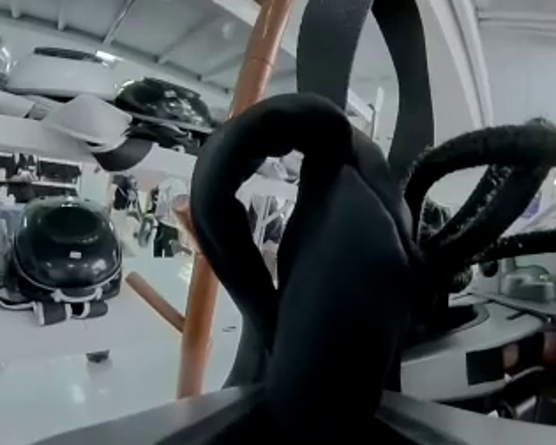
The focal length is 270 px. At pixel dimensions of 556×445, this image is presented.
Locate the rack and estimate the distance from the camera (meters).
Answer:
(258, 53), 0.273 meters

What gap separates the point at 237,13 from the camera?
646mm

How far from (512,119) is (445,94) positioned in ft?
6.876

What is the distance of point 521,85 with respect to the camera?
2.926 m

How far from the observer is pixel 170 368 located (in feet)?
3.420

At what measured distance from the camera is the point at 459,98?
218.2 centimetres

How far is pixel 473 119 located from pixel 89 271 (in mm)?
3589

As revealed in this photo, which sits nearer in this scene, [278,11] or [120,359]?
[278,11]

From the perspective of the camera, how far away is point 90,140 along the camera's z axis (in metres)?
0.443

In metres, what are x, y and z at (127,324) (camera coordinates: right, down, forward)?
(-0.398, 0.254, 0.629)

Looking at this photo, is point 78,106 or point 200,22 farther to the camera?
point 200,22

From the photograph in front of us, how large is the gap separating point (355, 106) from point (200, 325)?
3.612 feet

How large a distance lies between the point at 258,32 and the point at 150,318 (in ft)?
2.316

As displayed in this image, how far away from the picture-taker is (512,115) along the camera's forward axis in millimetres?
3071

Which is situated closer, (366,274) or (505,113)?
(366,274)

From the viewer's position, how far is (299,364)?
77 millimetres

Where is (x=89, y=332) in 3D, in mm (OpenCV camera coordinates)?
(-469, 253, 558)

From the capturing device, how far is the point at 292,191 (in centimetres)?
91.2
